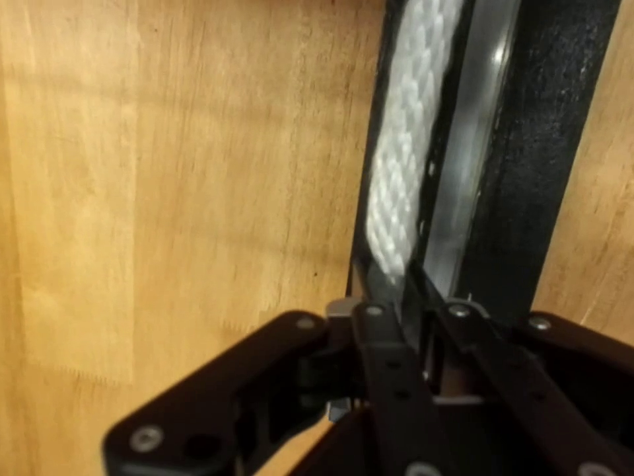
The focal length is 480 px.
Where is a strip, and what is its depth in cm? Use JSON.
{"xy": [545, 126], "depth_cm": 15.6}
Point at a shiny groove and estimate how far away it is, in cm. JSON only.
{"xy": [469, 139], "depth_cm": 16.2}
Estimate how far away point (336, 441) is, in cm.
8.6
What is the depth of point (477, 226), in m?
0.171
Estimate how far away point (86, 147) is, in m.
0.257
